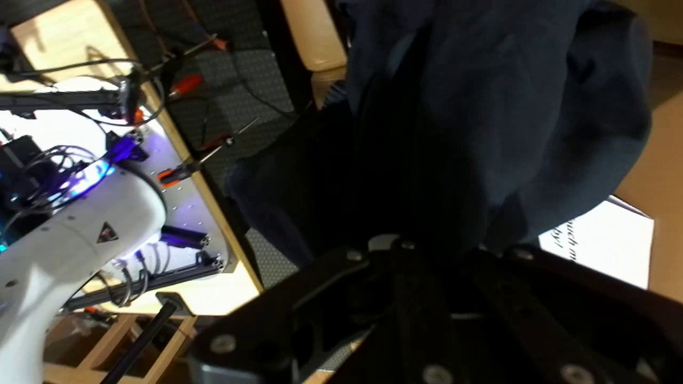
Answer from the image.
Is pixel (105, 38) less than 1000 mm from the camera?
Answer:
Yes.
camera distance: pixel (310, 63) less than pixel (397, 316)?
Answer:
No.
How far would I have to move to get from pixel (151, 286) to pixel (105, 38) in a straight line?
Answer:
550 mm.
